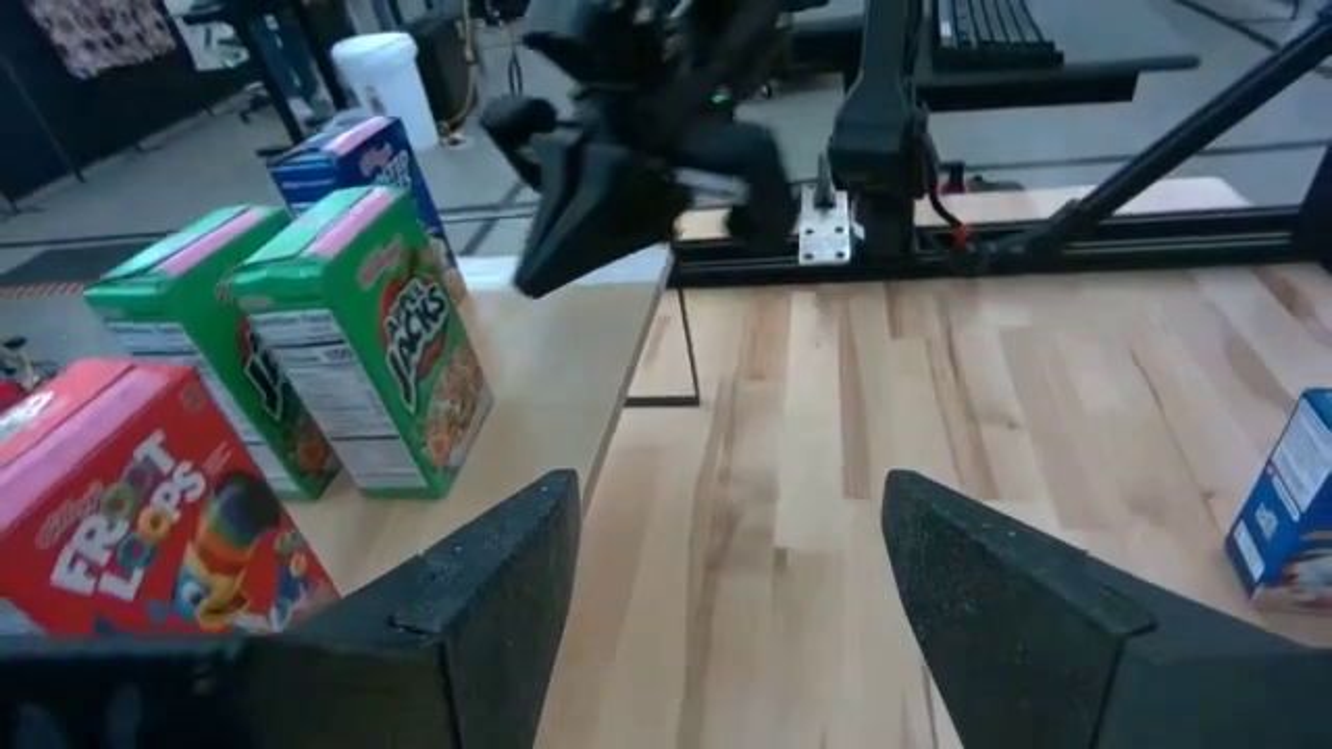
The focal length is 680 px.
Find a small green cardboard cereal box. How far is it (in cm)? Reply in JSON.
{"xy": [340, 290], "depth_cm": 25.2}
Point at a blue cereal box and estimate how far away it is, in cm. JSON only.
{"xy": [1278, 541], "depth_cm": 33.5}
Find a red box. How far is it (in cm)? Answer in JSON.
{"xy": [150, 539], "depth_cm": 18.7}
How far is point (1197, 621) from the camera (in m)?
0.061
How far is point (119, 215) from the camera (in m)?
3.776
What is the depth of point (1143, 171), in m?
0.556
